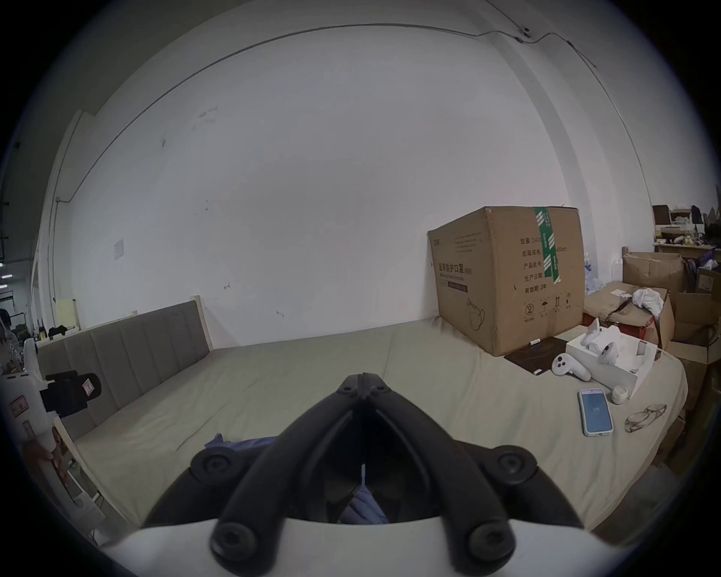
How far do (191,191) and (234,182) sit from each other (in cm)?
39.4

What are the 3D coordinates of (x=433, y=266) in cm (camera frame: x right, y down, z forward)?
(42.6, -12.8, 119.0)

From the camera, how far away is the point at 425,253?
118.5 cm

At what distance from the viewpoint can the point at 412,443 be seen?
0.057 meters

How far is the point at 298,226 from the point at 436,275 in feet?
2.758

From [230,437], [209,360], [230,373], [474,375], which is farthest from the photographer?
[209,360]

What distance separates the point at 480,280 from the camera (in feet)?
2.249

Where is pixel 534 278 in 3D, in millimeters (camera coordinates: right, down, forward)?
(603, -36, 576)

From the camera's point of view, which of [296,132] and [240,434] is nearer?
[240,434]

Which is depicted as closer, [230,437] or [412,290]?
[230,437]

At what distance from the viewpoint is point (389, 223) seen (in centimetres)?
116.2

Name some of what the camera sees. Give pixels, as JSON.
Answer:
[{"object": "white tray", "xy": [612, 360]}, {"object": "phone", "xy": [596, 413]}]

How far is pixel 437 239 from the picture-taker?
1.048 m

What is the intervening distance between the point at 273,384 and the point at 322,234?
0.817 m

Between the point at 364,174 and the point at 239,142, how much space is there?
912mm

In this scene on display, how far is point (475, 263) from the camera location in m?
0.695

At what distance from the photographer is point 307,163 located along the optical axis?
1.111 metres

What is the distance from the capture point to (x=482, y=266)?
2.148 ft
